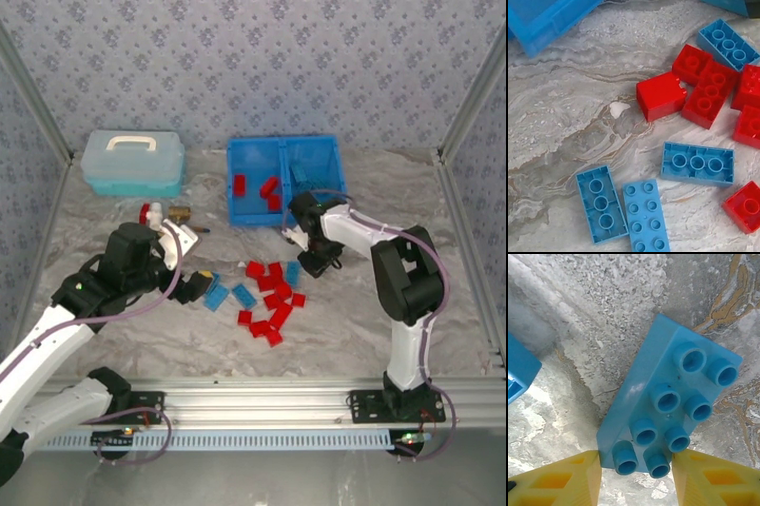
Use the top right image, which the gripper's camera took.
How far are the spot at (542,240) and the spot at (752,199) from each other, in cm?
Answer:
Best guess: 19.1 centimetres.
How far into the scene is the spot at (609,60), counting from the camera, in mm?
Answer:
379 millimetres, roughly.
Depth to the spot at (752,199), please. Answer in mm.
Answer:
About 296 millimetres from the camera.
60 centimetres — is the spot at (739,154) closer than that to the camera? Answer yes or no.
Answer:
yes
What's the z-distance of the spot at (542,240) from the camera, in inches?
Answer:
Close to 12.1 inches.
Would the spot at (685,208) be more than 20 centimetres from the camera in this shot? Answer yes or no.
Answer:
yes
